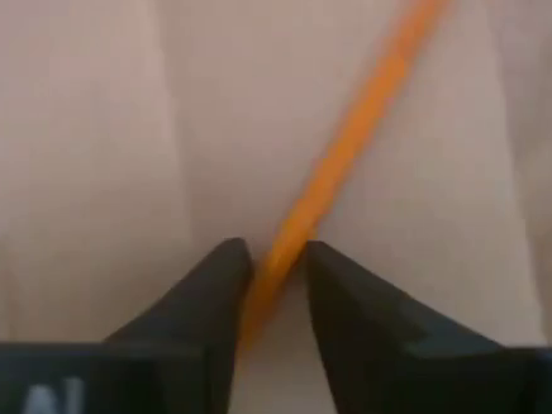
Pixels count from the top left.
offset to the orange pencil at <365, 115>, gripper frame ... 2 cm right, 4 cm up and 0 cm back
